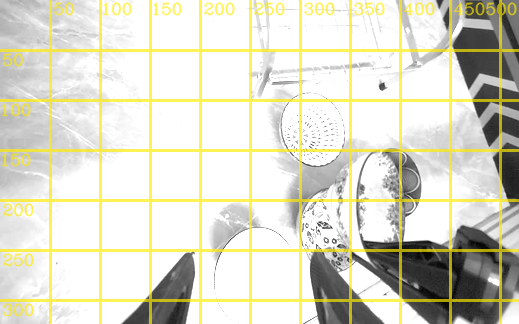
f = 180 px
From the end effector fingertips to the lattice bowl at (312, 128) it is 28.7 centimeters.
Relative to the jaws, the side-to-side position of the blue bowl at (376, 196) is 16.2 centimeters to the right.
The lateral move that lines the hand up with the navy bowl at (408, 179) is 28.8 centimeters to the right.
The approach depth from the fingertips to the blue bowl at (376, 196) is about 13.0 centimeters.
